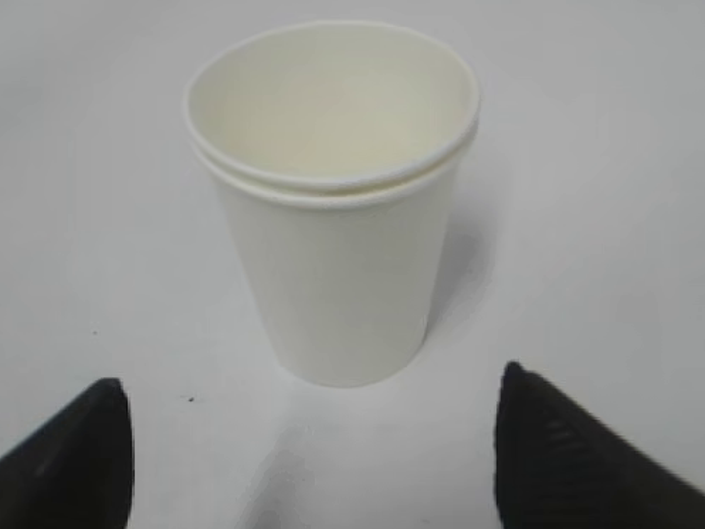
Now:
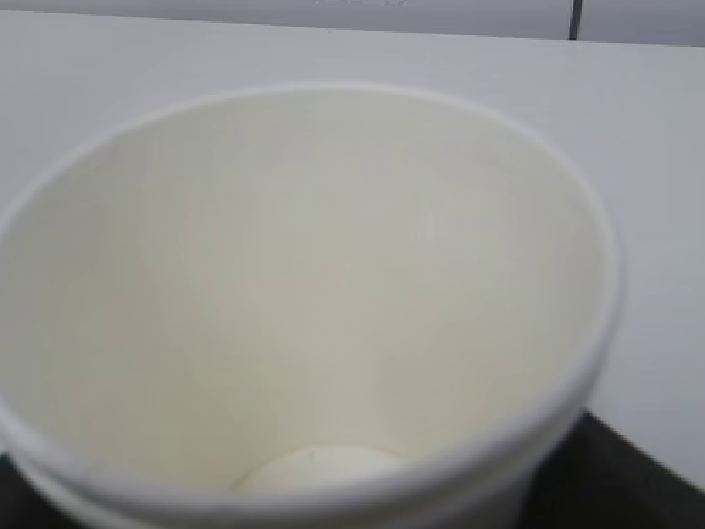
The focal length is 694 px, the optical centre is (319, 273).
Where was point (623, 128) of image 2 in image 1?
[546, 33]
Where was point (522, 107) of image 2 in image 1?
[475, 19]
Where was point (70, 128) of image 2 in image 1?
[130, 41]
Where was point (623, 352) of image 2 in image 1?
[536, 170]
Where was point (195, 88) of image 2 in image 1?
[222, 9]
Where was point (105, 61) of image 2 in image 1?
out of view
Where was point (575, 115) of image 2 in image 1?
[513, 25]
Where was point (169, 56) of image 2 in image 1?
out of view
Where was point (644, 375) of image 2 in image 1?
[548, 182]
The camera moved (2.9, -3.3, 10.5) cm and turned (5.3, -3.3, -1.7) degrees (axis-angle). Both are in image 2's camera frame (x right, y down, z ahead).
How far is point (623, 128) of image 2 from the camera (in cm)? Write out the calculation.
In image 1: (546, 33)
Lens distortion: small
With the camera's turn undone = (546, 33) rotated by (-5.3, 3.3, 1.7) degrees = (590, 106)
Parallax in x = 590 - 623 = -33 px
Pixels from centre = 590 - 319 = 271 px
Depth = (focal length * move right - pixels from centre * move ahead) / parallax = (694 * 2.9 - 271 * 10.5) / (-33) = (2012.6 - 2845.5) / (-33) = -832.9 / (-33) = 25.2 cm
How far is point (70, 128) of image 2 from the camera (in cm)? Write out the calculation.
In image 1: (130, 41)
Lens distortion: small
With the camera's turn undone = (130, 41) rotated by (-5.3, 3.3, 1.7) degrees = (182, 108)
Parallax in x = 182 - 70 = 112 px
Pixels from centre = 182 - 319 = -137 px
Depth = (focal length * move right - pixels from centre * move ahead) / parallax = (694 * 2.9 - (-137) * 10.5) / 112 = (2012.6 - (-1438.5)) / 112 = 3451.1 / 112 = 30.8 cm
